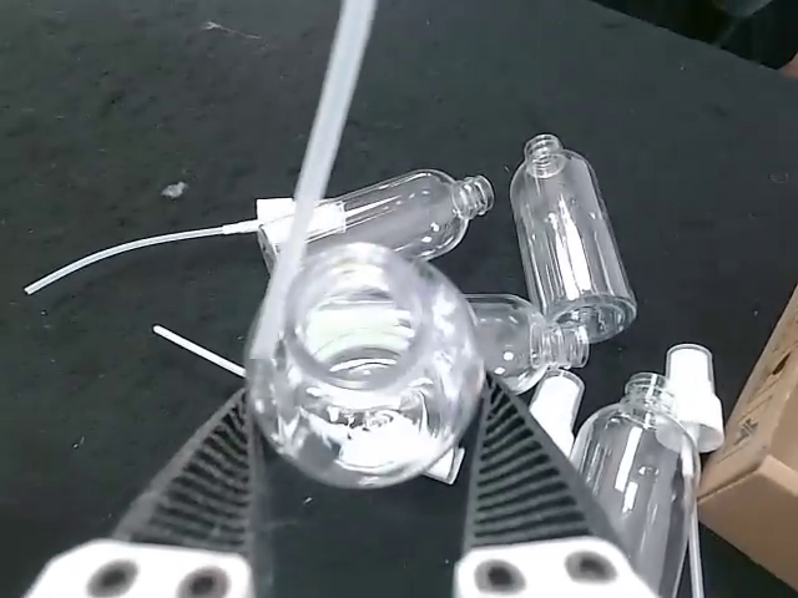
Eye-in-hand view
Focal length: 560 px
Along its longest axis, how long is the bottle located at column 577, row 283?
about 10.2 cm

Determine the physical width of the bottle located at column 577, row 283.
about 3.9 cm

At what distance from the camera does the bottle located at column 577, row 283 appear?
about 23.1 cm

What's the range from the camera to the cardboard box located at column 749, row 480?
about 18.6 cm

